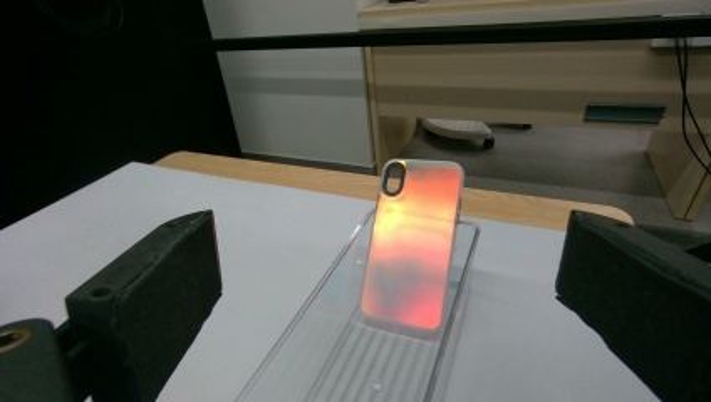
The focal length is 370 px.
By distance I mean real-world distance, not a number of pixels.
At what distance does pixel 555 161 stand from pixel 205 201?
5.402 ft

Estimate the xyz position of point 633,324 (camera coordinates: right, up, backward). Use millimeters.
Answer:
(55, -24, -71)

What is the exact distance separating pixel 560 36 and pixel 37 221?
1.113 m

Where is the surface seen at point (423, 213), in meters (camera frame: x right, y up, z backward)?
(0.059, -0.011, -0.313)

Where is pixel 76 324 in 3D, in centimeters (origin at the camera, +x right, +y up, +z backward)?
(-4.4, -2.0, -5.7)

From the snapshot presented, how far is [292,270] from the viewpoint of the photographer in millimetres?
388

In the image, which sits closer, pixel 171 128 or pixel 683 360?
pixel 683 360

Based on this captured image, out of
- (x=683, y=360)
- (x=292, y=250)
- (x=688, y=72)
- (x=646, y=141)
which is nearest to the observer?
(x=683, y=360)

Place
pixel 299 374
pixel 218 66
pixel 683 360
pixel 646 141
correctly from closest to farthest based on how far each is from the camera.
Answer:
pixel 683 360, pixel 299 374, pixel 218 66, pixel 646 141

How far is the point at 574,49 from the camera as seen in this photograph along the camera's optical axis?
1119 mm

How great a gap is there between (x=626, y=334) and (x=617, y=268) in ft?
0.043

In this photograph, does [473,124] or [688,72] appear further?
[473,124]

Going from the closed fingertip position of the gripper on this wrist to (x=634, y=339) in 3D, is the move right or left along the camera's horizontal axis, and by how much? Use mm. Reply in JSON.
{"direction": "right", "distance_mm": 46}

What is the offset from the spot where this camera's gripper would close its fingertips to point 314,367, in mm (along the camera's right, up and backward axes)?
(-41, -127, -178)

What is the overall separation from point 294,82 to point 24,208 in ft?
3.427

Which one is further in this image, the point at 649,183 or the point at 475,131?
the point at 475,131

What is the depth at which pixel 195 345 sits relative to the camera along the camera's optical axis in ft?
1.048

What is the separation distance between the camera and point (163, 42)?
54.86 inches

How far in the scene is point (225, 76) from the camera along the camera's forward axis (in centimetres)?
174.8

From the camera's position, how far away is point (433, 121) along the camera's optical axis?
6.349 feet

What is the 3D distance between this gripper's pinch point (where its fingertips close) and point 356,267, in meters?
0.226

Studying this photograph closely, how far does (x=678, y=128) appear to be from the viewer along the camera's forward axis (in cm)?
111.0

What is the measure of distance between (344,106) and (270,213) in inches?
46.24

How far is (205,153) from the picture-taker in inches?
66.36

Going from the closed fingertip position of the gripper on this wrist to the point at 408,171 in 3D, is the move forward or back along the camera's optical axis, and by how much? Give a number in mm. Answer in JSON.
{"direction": "forward", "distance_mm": 213}

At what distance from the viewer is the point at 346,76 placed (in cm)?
149.7

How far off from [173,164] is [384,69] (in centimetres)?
97.8
